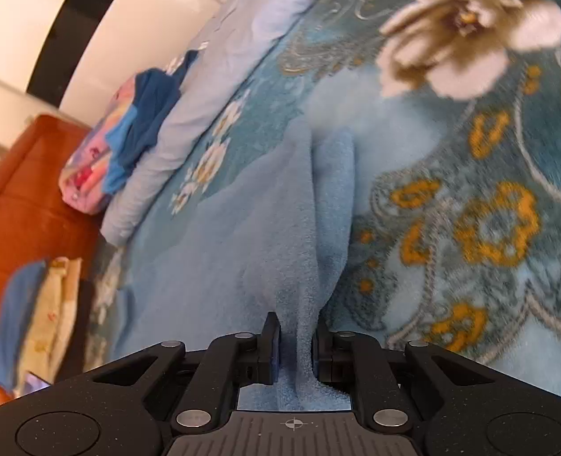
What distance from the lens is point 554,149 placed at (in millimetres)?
101

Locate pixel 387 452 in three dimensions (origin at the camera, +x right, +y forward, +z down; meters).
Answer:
(0.017, 0.042, 0.036)

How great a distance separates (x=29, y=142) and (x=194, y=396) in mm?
1772

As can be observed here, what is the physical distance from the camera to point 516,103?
122mm

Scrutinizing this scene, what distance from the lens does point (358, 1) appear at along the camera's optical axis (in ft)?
1.01

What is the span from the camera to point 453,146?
147 mm

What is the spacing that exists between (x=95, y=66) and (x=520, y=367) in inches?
83.62

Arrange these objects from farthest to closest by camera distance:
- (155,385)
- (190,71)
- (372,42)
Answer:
(190,71) → (372,42) → (155,385)

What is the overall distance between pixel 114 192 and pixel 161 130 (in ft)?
0.81

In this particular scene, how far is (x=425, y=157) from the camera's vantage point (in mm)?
159

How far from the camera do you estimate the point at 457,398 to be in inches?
2.09

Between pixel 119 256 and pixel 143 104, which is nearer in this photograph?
pixel 143 104

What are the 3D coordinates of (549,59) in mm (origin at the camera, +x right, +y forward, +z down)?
(134, 110, -88)

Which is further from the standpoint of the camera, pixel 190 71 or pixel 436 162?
pixel 190 71

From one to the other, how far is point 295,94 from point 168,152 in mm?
323

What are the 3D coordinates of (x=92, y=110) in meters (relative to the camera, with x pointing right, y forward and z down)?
(-1.158, 1.725, -0.734)

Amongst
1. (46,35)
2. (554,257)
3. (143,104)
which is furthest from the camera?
(46,35)

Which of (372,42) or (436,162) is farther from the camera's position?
(372,42)

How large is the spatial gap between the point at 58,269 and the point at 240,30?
0.79 m

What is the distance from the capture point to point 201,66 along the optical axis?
24.31 inches

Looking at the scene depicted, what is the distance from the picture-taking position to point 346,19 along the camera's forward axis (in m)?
0.31

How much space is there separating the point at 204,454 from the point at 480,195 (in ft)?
0.46

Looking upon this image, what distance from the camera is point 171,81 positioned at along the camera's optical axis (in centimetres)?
61.2
